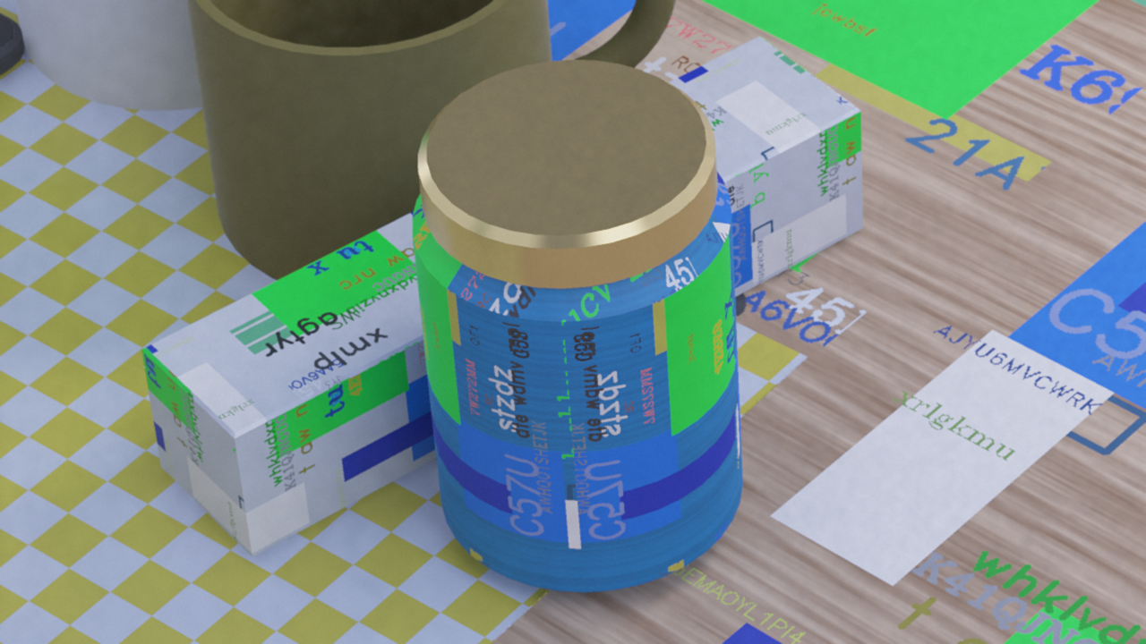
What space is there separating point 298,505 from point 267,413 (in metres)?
0.031

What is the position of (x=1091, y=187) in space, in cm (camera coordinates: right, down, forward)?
(13.1, -3.4, 104.6)

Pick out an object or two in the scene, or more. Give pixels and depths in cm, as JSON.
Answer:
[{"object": "jar", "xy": [579, 325], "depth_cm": 88.5}]

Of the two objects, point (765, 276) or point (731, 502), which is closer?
point (731, 502)

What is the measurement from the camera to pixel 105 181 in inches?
42.12

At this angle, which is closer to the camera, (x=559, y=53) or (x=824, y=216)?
(x=824, y=216)

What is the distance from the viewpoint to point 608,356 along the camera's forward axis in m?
0.892

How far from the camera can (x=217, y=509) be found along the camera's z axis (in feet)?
3.170

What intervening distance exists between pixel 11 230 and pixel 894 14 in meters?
0.241

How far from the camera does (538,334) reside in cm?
88.8

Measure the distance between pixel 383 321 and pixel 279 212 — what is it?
6.8cm

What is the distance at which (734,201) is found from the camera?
1.001 metres

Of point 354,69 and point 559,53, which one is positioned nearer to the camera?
point 354,69

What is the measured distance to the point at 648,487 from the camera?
3.021 ft

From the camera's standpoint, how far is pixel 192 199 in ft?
3.484

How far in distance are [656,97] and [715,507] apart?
0.098 metres

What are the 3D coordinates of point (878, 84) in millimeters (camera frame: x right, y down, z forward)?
(80, -62, 1082)

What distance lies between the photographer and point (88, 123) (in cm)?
108.8
